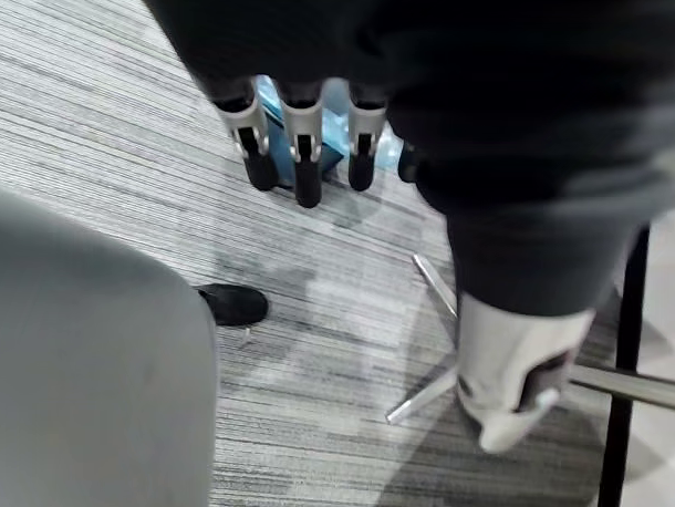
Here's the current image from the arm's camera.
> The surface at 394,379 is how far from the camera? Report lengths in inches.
25.3
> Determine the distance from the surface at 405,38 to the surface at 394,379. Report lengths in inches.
26.1
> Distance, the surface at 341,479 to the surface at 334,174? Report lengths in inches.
21.8
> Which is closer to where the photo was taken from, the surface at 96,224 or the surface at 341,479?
surface at 96,224
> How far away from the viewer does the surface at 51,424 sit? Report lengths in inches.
4.0
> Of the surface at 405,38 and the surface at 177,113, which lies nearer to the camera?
surface at 405,38
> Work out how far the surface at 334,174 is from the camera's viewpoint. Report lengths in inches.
24.9
